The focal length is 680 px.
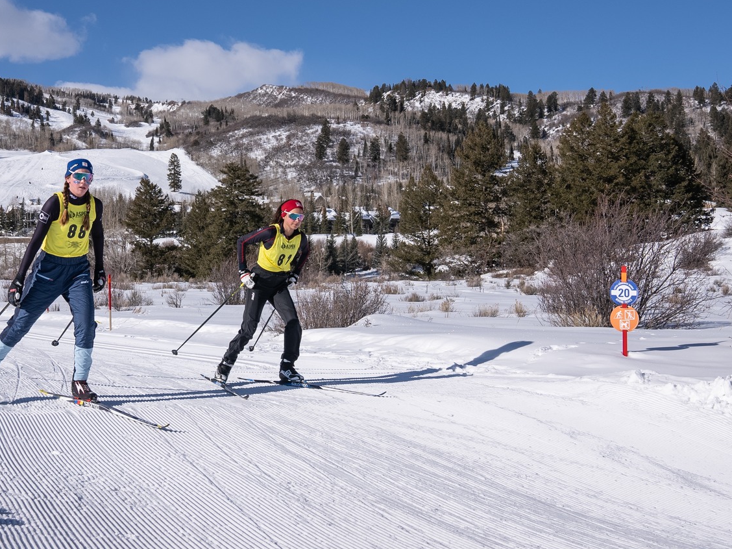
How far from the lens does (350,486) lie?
179 inches

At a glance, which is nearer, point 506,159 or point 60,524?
point 60,524

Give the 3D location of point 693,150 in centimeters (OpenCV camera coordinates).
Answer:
(3696, -1447, 8297)

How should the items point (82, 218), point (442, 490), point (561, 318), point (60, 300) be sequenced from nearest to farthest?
point (442, 490), point (82, 218), point (561, 318), point (60, 300)

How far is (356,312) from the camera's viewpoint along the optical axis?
14.2 meters

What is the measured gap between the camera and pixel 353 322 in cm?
1405

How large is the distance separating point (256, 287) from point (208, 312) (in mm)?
10701

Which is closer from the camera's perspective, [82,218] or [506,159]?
[82,218]

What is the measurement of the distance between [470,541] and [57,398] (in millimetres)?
4676

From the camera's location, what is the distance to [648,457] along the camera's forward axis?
18.1ft

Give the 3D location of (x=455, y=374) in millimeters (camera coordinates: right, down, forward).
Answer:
(1020, 1155, 8382)

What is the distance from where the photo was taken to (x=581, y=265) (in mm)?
13957

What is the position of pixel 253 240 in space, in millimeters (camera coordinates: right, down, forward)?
(-1319, -399, 7840)

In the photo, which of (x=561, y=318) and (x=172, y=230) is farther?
(x=172, y=230)

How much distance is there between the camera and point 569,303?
1424 cm

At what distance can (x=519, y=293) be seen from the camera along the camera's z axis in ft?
83.2

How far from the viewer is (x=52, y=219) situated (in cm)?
586

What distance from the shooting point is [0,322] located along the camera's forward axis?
46.4 feet

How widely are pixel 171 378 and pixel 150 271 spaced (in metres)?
35.8

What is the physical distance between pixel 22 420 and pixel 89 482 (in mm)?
1912

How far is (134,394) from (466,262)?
33982mm

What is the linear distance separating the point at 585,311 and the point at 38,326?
1107 cm

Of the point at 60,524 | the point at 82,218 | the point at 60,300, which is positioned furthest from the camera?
the point at 60,300
